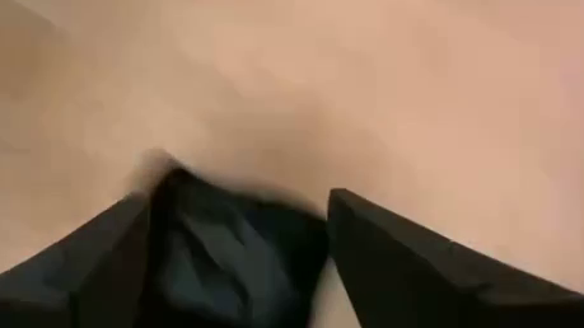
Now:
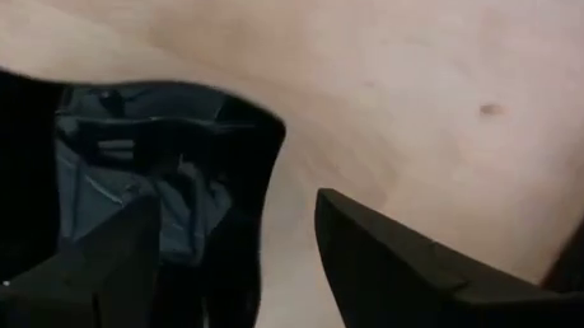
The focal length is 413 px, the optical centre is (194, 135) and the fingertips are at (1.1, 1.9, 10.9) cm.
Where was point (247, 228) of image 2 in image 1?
[301, 306]
